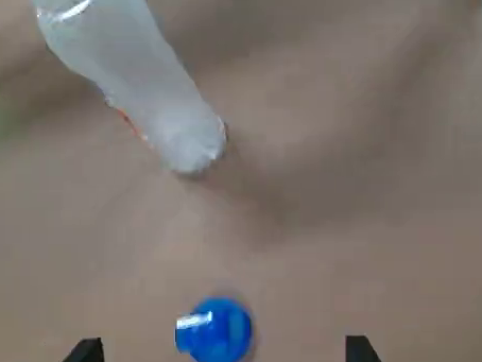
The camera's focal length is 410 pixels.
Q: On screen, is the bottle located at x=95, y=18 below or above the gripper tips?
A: Above.
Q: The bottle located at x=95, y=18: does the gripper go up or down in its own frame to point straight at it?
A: Up.
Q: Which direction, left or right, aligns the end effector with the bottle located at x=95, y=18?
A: Left.
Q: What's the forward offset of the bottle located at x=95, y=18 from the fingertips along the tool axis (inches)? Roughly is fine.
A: 5 in.
